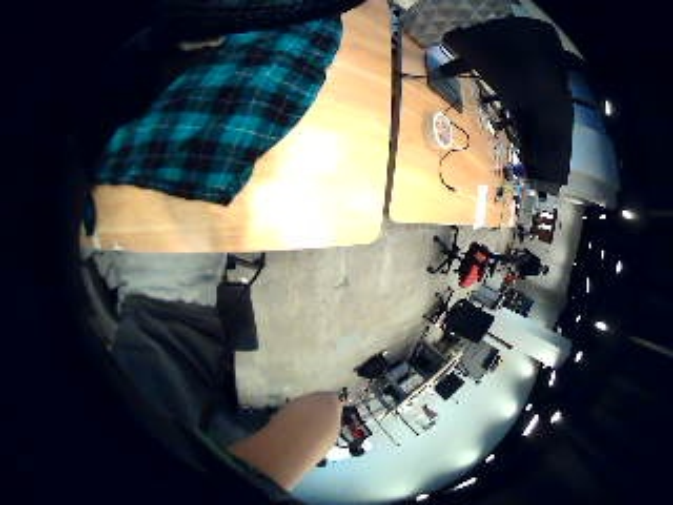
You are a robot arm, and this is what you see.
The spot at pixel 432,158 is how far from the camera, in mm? 399 millimetres
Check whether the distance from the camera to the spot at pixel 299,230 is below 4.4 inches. No
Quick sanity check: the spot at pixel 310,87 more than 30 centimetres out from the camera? No
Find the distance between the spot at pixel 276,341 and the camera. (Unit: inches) 45.8 inches
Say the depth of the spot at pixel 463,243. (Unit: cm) 210.1 centimetres
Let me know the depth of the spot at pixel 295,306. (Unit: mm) 1149 millimetres
